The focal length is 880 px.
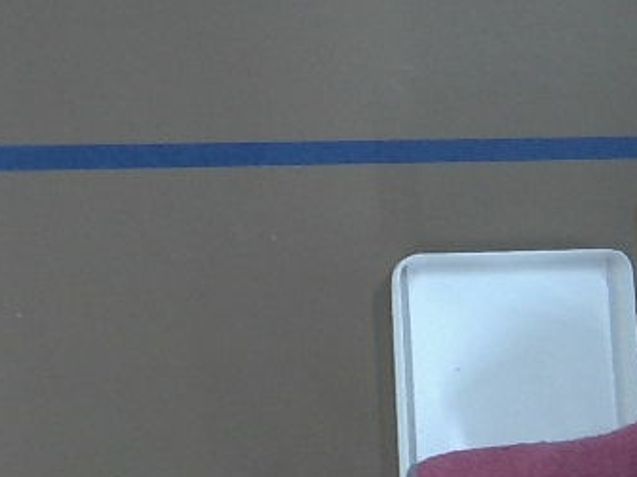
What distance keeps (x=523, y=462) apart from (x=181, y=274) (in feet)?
0.49

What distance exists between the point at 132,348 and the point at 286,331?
0.06 meters

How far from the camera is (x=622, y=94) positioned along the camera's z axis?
407mm

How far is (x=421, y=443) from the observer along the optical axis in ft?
1.19

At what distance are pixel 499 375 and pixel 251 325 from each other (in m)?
0.11

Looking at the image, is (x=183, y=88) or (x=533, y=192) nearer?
(x=183, y=88)

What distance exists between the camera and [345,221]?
1.207ft

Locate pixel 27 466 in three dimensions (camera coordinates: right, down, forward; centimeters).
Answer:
(-10.9, 8.6, 32.5)

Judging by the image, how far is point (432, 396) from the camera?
366 mm

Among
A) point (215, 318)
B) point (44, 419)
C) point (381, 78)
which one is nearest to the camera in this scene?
point (44, 419)

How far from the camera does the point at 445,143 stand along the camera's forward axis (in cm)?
38.4

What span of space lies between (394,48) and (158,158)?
0.11 metres

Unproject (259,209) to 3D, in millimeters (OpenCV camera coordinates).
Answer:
(-24, -12, 360)

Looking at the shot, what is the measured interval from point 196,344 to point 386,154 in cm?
11.3

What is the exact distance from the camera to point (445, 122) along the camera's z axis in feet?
1.26

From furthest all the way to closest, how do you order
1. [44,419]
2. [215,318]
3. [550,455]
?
[215,318] → [44,419] → [550,455]

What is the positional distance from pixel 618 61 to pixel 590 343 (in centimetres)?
12.9

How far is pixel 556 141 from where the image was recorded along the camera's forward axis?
1.301 ft

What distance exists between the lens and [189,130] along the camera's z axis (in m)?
0.36

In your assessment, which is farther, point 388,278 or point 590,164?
point 590,164

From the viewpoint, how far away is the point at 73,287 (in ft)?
1.11

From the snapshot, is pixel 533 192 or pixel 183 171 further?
pixel 533 192

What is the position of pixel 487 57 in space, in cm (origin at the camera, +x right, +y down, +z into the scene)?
(7.4, -7.9, 39.4)
